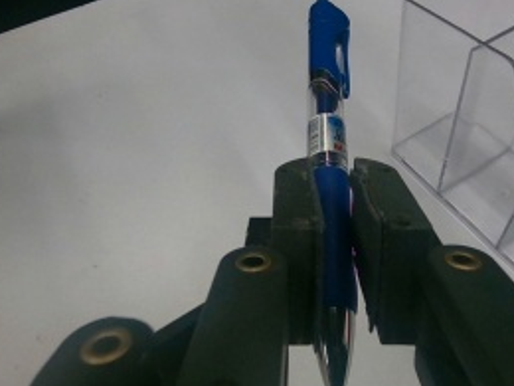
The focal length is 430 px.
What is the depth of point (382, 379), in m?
0.182
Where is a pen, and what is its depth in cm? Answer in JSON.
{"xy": [327, 18], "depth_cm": 16.7}
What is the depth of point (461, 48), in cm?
16.4
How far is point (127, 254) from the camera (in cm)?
23.5
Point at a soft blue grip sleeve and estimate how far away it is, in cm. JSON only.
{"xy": [331, 175], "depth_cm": 9.9}
